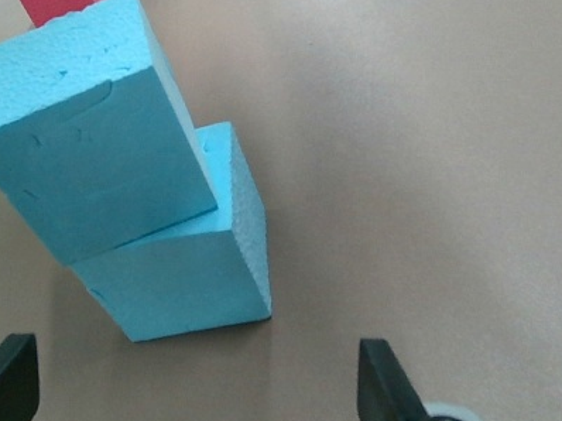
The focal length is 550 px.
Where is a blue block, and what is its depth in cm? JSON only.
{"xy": [81, 130], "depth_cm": 16.1}
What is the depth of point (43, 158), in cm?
16.5
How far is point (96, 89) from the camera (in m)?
0.154
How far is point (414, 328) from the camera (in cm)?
20.6
